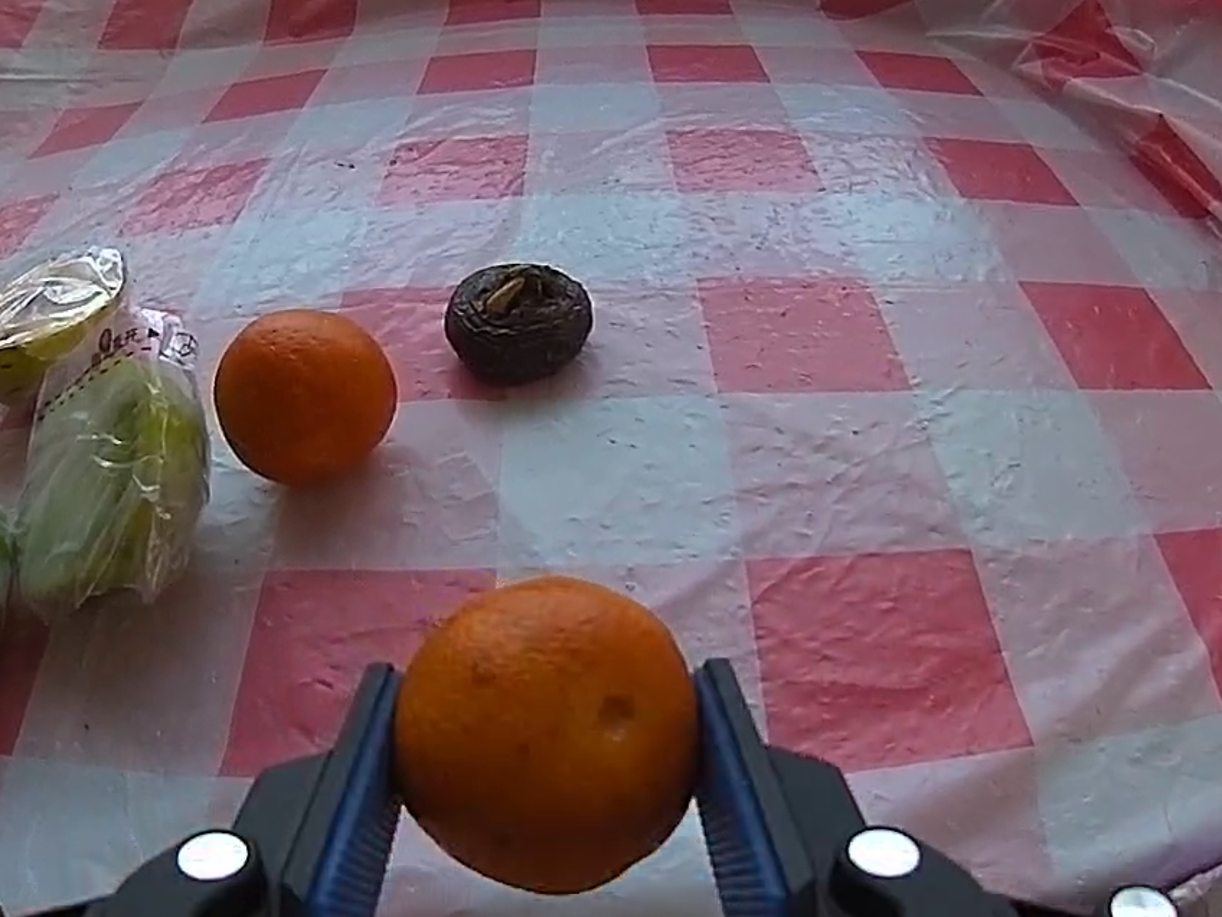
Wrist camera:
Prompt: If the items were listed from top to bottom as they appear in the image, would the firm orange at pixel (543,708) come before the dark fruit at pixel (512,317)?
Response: no

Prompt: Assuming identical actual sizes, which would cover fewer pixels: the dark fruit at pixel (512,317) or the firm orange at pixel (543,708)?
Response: the dark fruit

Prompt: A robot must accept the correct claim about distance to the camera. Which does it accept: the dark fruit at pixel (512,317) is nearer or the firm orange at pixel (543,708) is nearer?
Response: the firm orange is nearer

